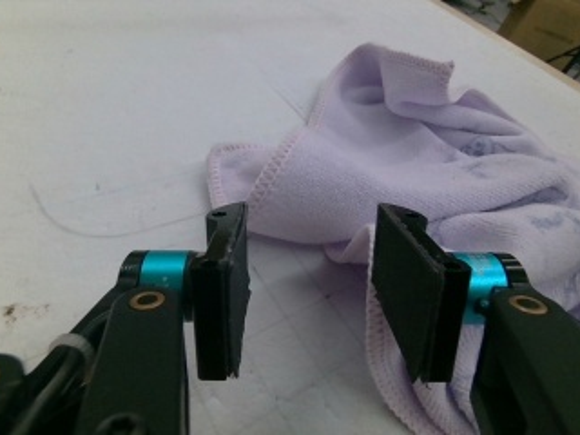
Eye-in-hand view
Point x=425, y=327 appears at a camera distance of 0.076 metres.
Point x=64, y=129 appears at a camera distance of 0.174 metres.
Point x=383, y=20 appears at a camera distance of 0.388 metres.
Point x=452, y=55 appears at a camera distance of 0.373 metres.
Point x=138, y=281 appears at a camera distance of 0.076 metres.
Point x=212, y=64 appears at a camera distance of 0.246 metres.
